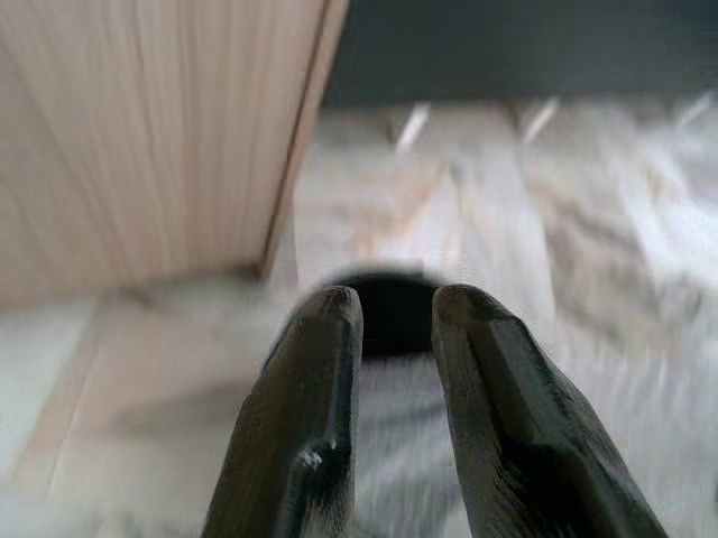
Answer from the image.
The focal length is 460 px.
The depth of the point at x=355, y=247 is 86.5 cm.
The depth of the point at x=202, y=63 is 35.4 cm.
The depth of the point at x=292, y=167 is 51.3 cm.
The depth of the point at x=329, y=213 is 87.8 cm.
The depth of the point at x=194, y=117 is 39.8 cm.
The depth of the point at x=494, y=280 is 93.1 cm.
